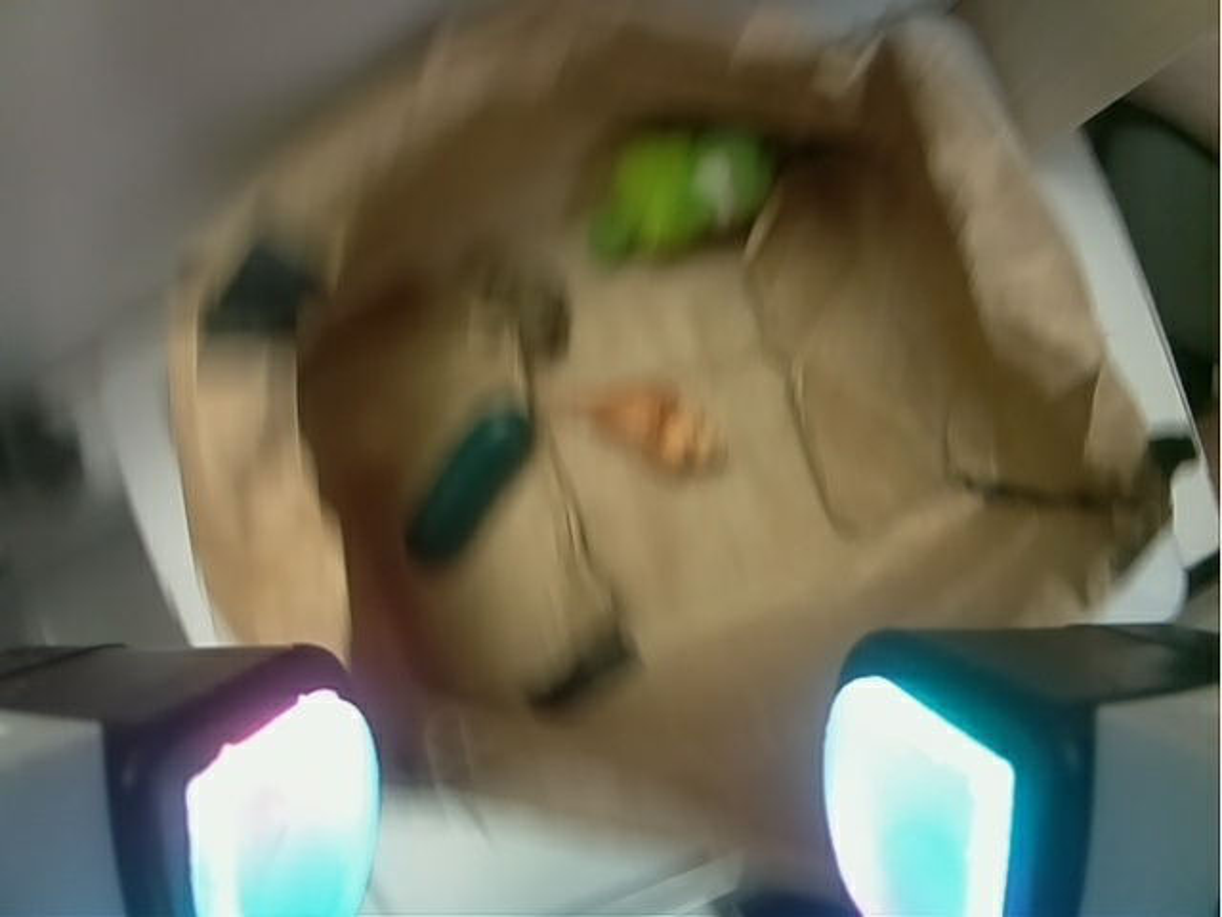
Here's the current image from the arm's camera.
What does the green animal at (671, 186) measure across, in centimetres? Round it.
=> Approx. 4 centimetres
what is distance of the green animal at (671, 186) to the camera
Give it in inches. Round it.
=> Approx. 9 inches
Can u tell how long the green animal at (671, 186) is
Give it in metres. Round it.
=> Approx. 0.06 metres
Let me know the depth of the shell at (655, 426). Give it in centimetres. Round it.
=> Approx. 23 centimetres
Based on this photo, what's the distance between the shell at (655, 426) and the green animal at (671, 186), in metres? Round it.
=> Approx. 0.09 metres
